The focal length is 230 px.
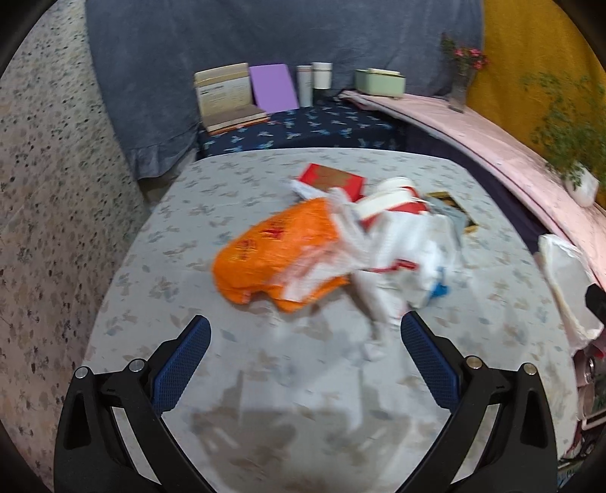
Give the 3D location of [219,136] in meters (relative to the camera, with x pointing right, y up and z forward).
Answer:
(-0.270, 0.349, 0.648)

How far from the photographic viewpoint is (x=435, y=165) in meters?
0.45

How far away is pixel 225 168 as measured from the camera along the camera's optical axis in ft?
1.48

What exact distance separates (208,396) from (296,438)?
87 mm

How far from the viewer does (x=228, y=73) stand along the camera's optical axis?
650 millimetres

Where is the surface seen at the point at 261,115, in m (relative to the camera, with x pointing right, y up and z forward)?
(-0.146, 0.449, 0.703)

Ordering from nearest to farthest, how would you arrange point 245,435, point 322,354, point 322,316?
point 245,435
point 322,354
point 322,316

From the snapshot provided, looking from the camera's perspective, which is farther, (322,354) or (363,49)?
(363,49)

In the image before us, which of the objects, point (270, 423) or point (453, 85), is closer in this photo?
point (270, 423)

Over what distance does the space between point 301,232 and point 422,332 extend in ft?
0.51

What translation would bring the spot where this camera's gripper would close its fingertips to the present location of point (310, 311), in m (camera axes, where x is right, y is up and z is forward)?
(0.007, -0.031, 0.099)

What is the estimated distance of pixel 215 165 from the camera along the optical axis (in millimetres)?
465

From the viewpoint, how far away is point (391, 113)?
0.69 meters

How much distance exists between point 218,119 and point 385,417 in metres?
0.86

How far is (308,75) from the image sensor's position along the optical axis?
2.543ft

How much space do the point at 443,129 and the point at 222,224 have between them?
655 millimetres

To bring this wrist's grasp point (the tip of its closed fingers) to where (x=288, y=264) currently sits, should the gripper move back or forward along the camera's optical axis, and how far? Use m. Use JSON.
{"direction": "forward", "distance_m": 0.081}

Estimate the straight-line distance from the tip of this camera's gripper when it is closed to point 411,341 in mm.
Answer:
63

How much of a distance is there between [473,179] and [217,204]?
0.55 meters

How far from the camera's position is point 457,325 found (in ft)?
0.67

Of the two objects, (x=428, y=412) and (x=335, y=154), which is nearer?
(x=428, y=412)

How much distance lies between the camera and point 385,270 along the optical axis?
0.21 m

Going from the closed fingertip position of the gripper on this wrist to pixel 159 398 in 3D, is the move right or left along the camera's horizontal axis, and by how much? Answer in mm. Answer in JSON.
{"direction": "left", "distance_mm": 49}

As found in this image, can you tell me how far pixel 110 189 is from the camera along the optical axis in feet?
1.60

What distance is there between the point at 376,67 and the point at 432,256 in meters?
1.08

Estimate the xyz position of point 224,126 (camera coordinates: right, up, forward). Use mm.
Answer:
(-262, 392, 660)

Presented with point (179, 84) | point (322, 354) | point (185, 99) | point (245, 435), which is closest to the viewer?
point (245, 435)
